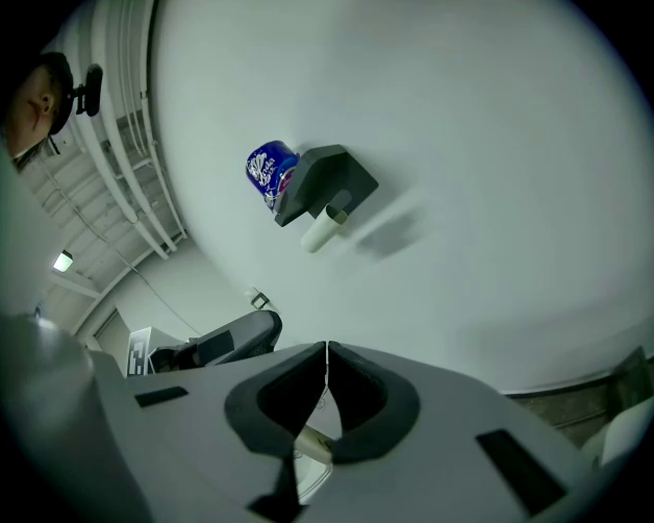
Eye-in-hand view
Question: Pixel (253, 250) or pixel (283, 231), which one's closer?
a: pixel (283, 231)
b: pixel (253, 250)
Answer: a

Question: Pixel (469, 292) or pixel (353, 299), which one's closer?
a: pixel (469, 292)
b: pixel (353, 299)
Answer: a

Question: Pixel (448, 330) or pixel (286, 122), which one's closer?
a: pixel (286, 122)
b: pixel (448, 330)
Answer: a

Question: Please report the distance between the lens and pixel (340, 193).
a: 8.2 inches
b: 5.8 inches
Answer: a

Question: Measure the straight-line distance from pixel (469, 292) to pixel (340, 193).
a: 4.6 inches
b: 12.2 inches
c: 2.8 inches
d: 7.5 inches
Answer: b

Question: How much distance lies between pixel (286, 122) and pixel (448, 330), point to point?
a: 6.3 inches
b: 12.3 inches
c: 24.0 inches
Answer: c

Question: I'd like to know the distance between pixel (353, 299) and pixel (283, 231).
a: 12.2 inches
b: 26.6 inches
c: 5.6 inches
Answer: a

